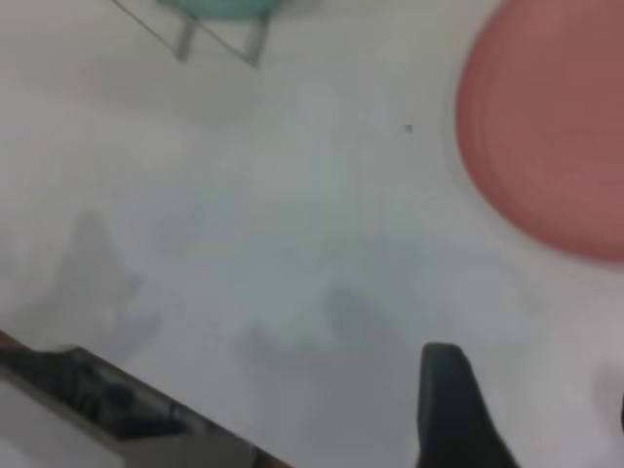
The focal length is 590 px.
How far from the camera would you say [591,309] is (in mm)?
323

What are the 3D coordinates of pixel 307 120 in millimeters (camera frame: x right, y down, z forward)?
(1, -90, 448)

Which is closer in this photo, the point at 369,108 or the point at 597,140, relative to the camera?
the point at 597,140

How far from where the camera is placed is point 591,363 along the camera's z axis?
31.6 centimetres

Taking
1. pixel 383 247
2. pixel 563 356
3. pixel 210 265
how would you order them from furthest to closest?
pixel 210 265 → pixel 383 247 → pixel 563 356

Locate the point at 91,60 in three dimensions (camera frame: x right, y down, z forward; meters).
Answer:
(-0.213, -0.177, 0.593)

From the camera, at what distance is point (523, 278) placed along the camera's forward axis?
1.130 feet

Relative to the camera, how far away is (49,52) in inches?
24.90

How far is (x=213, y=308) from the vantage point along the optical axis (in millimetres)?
450

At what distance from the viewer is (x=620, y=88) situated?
340 mm

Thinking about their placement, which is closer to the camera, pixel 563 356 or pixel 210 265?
pixel 563 356

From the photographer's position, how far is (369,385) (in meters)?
0.375

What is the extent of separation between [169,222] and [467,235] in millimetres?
248

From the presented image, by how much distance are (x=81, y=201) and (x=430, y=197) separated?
0.335 meters

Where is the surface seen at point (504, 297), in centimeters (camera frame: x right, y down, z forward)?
(11.5, 3.4, 34.7)

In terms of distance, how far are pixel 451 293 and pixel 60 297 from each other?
35.6cm

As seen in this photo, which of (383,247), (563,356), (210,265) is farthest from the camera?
(210,265)

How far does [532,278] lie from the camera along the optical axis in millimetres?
342

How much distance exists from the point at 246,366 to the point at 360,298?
99mm

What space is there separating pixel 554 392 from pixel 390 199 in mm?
154

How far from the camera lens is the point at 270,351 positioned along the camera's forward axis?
41.7 centimetres

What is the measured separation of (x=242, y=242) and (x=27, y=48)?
39.0cm

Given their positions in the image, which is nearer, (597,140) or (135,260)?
(597,140)
